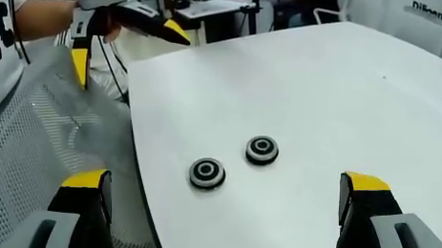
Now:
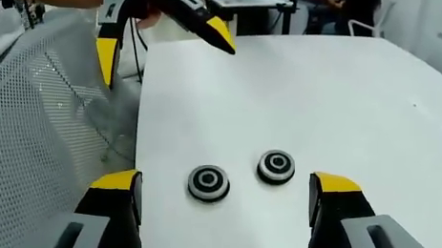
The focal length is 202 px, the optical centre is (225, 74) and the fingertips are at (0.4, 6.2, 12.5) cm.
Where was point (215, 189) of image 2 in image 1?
[213, 177]
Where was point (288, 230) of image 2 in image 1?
[283, 205]
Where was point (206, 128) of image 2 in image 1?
[195, 128]
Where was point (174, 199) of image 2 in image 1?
[179, 191]
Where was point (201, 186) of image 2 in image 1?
[201, 176]
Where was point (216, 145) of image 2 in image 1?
[205, 140]
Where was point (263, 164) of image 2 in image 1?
[250, 149]
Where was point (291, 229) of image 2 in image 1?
[286, 204]
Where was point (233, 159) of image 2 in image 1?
[223, 149]
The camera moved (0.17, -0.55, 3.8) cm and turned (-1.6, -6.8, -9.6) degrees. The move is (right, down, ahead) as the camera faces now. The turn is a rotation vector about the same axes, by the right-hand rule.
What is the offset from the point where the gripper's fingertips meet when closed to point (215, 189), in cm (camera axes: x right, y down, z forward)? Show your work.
In image 1: (213, 177)
Lens distortion: too large to triangulate
Depth ≈ 17.8 cm
Right of the camera ≈ -1.0 cm
Down from the camera ≈ 11.5 cm
From the fingertips = (right, down, depth) − fingertips = (-1.0, 11.5, 17.8) − (0.4, 6.2, 12.5) = (-1.4, 5.3, 5.3) cm
If I closed now, would that point be between the fingertips? no
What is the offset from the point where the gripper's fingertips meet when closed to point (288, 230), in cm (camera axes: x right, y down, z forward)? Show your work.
In image 1: (283, 205)
Lens distortion: too large to triangulate
Depth ≈ 15.0 cm
Right of the camera ≈ 6.3 cm
Down from the camera ≈ 15.6 cm
From the fingertips = (right, down, depth) − fingertips = (6.3, 15.6, 15.0) − (0.4, 6.2, 12.5) = (5.9, 9.4, 2.5) cm
If I closed now, would that point be between the fingertips? no
